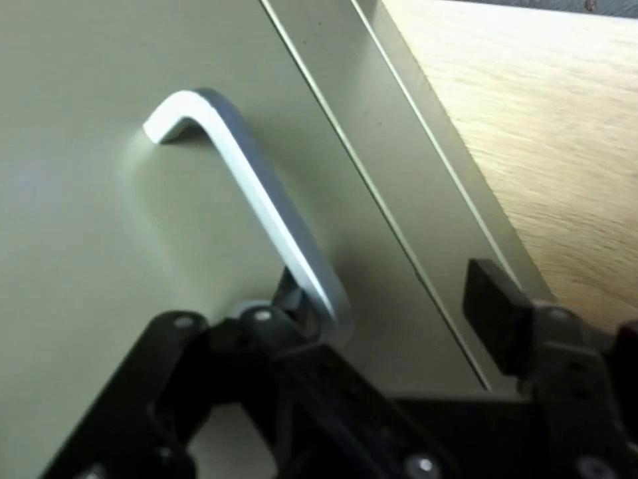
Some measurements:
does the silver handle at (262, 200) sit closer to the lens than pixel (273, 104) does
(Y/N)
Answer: Y.
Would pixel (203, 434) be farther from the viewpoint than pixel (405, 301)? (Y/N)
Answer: N.
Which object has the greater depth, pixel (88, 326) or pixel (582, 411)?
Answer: Pixel (88, 326).
